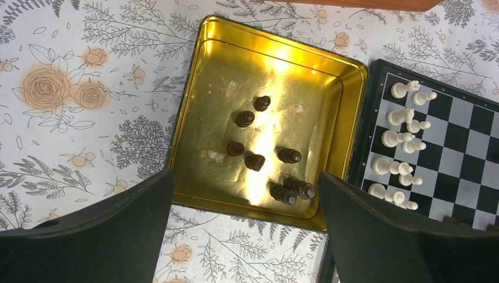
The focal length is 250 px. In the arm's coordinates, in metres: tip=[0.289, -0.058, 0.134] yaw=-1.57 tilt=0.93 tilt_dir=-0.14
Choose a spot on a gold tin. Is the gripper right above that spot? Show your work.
Gold tin: pixel (252, 64)
Spot straight below the gripper: (227, 167)
Error right in the picture ≈ 0.025 m
Error up in the picture ≈ 0.111 m
Picture right, in the arm's axes = (cos(yaw), sin(yaw)) = (cos(-1.57), sin(-1.57)) = (0.001, -1.000)
Picture up, in the arm's axes = (-sin(yaw), cos(yaw)) = (1.000, 0.001)
Move = error right × picture right + error up × picture up = 0.025 × (0.001, -1.000) + 0.111 × (1.000, 0.001) = (0.111, -0.025) m
New position = tip + move = (0.289, -0.058) + (0.111, -0.025) = (0.400, -0.083) m
Distance to move = √(0.111² + (-0.025)²) = 0.114 m
Lined up (within 0.02 m)? 0.114 ≥ 0.02, so no
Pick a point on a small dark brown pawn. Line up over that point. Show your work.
Small dark brown pawn: pixel (245, 118)
Spot straight below the gripper: (227, 167)
Error right in the picture ≈ 0.016 m
Error up in the picture ≈ 0.050 m
Picture right, in the arm's axes = (cos(yaw), sin(yaw)) = (cos(-1.57), sin(-1.57)) = (0.001, -1.000)
Picture up, in the arm's axes = (-sin(yaw), cos(yaw)) = (1.000, 0.001)
Move = error right × picture right + error up × picture up = 0.016 × (0.001, -1.000) + 0.050 × (1.000, 0.001) = (0.050, -0.016) m
New position = tip + move = (0.289, -0.058) + (0.050, -0.016) = (0.339, -0.074) m
Distance to move = √(0.050² + (-0.016)²) = 0.052 m
Lined up to begin with (within 0.02 m)? 0.052 ≥ 0.02, so no
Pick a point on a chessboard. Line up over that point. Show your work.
Chessboard: pixel (454, 165)
Spot straight below the gripper: (227, 167)
Error right in the picture ≈ 0.276 m
Error up in the picture ≈ 0.001 m
Picture right, in the arm's axes = (cos(yaw), sin(yaw)) = (cos(-1.57), sin(-1.57)) = (0.001, -1.000)
Picture up, in the arm's axes = (-sin(yaw), cos(yaw)) = (1.000, 0.001)
Move = error right × picture right + error up × picture up = 0.276 × (0.001, -1.000) + 0.001 × (1.000, 0.001) = (0.001, -0.276) m
New position = tip + move = (0.289, -0.058) + (0.001, -0.276) = (0.290, -0.334) m
Distance to move = √(0.001² + (-0.276)²) = 0.276 m
Lined up to begin with (within 0.02 m)? 0.276 ≥ 0.02, so no
